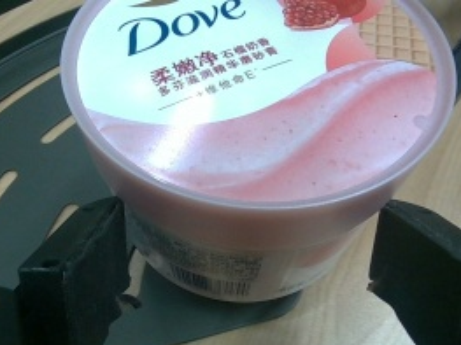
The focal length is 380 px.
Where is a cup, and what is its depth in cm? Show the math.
Pixel: (260, 109)
Edges: (90, 150), (426, 150)
Size in the image = 426 - 90 = 336 px
True size ≈ 6.5 cm
Depth = focal length · true size / size in the image = 380 · 6.5 / 336 = 7.4 cm
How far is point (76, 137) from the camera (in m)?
0.201
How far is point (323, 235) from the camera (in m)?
0.078
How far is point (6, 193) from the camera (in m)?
0.185
